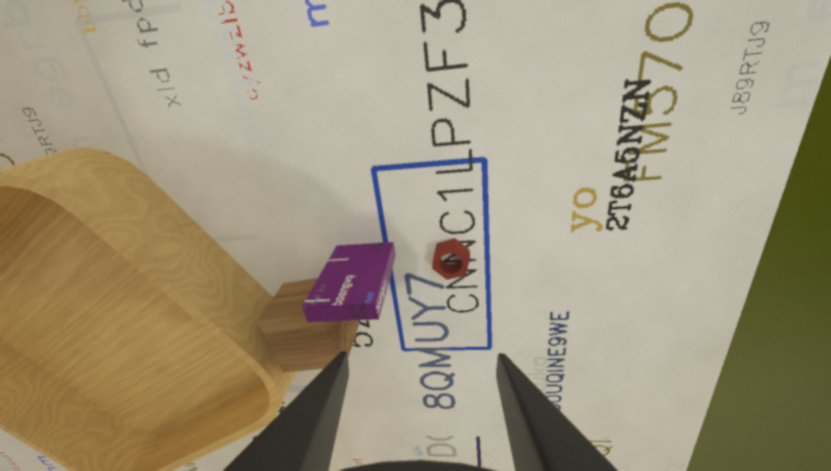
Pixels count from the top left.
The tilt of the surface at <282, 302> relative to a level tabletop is 90°.
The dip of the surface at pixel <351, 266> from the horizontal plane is 90°.
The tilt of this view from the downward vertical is 28°.
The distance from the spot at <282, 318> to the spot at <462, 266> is 10.0 cm.
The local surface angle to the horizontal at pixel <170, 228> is 90°.
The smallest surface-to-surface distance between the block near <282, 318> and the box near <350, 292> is 1.1 cm.
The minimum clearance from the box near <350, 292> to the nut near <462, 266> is 2.1 cm.
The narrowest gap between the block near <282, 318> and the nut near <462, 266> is 5.6 cm.
